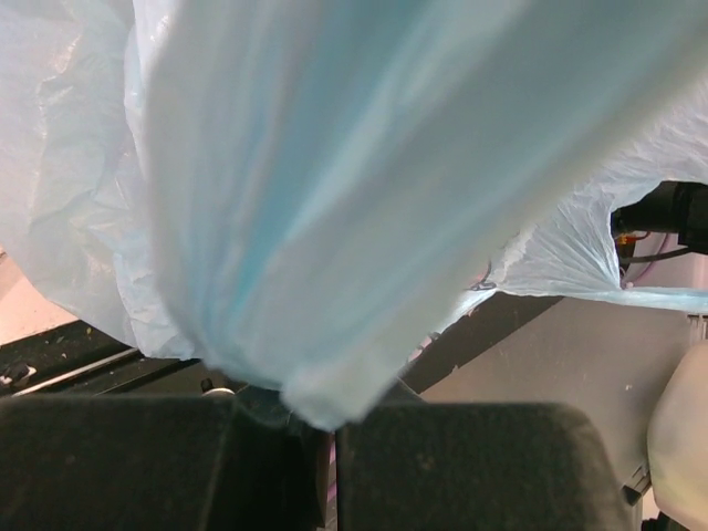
Question: Report the depth value at the point at (x=446, y=387). Use inches.
Answer: 15.2

Question: Find the distance between the point at (x=642, y=391) and the camera. Use inches.
Answer: 26.1

Question: Find the depth of the point at (x=77, y=383). Use inches.
Answer: 8.9

Question: How much distance lies between the point at (x=459, y=393) and the point at (x=642, y=391), point to point (inches)?
Answer: 17.4

Question: is the point at (x=459, y=393) nearer to camera compared to the point at (x=602, y=420)
Reply YES or NO.
Answer: YES

Question: The point at (x=476, y=376) is how far from the camera (inches)?
Answer: 16.1

Question: Determine the distance from the point at (x=476, y=376) to the point at (x=602, y=420). Use inches.
Answer: 12.2

Question: Give the depth of the point at (x=664, y=314) relative to the camera. Use inches.
Answer: 26.3

